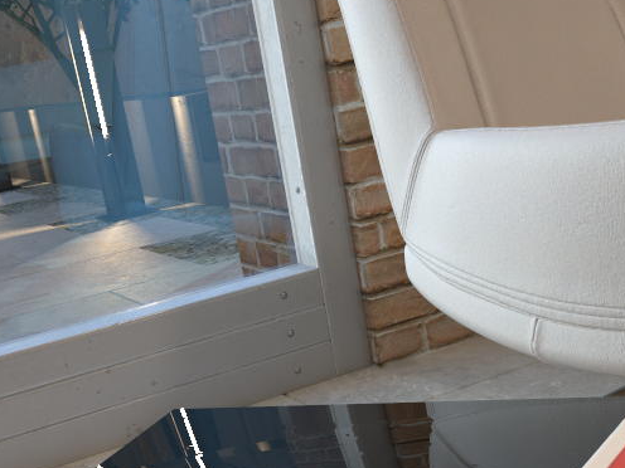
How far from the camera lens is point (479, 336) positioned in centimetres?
233

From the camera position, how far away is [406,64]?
1.55m

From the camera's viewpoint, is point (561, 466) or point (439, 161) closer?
point (561, 466)

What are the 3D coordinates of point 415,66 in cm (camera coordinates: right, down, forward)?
(14, -22, 154)

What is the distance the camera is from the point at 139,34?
2.05 m

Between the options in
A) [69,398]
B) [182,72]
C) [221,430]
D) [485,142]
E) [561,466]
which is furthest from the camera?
[182,72]

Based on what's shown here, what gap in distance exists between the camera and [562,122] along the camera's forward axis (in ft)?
5.72

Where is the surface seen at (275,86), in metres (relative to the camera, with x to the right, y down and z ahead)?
(-0.07, -0.27, 2.17)

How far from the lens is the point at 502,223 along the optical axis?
1.31m

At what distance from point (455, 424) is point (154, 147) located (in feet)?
4.27

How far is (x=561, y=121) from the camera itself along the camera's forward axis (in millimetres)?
1742

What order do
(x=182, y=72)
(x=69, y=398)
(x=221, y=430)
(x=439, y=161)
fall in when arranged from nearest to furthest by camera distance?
(x=221, y=430)
(x=439, y=161)
(x=69, y=398)
(x=182, y=72)

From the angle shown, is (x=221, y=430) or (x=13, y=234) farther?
(x=13, y=234)

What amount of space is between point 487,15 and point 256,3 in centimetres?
60

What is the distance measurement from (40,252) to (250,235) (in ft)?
1.34

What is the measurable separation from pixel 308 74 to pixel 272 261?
0.36 metres

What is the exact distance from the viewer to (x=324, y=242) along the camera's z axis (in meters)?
2.18

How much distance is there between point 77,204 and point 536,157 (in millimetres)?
1018

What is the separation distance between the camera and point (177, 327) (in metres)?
2.05

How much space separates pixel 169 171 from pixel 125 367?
0.37 meters

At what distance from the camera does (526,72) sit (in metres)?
1.71

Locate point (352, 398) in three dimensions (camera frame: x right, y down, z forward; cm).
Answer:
(8, 31, 207)

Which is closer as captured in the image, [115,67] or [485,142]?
[485,142]
